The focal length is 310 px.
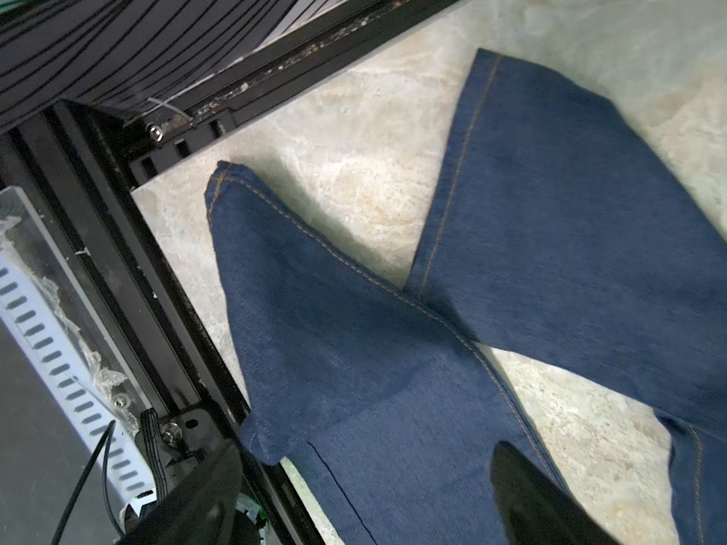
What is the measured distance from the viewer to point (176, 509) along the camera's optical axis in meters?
0.07

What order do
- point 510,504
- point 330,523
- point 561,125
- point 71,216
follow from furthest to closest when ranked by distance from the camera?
point 330,523 > point 71,216 > point 561,125 > point 510,504

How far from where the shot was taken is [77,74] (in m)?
0.19

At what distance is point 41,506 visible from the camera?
26.3 cm

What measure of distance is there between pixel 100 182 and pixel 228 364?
14.9 cm

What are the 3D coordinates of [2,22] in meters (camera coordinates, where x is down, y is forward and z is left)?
(-0.109, 0.145, 0.168)

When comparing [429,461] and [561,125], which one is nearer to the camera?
[561,125]

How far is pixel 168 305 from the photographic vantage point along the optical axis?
22.7 centimetres

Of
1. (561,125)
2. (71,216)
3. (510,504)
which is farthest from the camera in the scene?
(71,216)

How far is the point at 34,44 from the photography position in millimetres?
162

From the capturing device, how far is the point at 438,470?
0.25 m

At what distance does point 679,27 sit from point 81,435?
1.639 feet

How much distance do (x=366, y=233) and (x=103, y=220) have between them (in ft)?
0.61

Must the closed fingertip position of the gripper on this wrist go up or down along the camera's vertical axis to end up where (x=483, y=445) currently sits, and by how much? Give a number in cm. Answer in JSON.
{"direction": "down", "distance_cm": 7.6}

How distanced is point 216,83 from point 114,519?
13.87 inches

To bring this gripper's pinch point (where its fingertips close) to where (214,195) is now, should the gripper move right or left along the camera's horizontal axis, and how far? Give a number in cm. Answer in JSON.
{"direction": "left", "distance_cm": 9.1}

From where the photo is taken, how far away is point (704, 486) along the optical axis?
0.24 m

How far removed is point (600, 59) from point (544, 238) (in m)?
0.10

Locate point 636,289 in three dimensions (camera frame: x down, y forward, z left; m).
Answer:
(0.011, 0.215, -0.193)

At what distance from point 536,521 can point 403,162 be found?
182 mm

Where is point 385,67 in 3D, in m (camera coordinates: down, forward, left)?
(-0.120, 0.194, -0.014)

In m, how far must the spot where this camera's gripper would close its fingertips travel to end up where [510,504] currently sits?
0.04

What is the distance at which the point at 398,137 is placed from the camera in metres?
0.20

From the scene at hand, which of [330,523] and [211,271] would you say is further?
[330,523]

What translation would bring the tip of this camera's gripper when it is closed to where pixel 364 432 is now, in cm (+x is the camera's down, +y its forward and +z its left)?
(6.7, 14.9, -0.1)

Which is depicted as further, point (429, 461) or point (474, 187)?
point (429, 461)

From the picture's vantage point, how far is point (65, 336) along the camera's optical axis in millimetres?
232
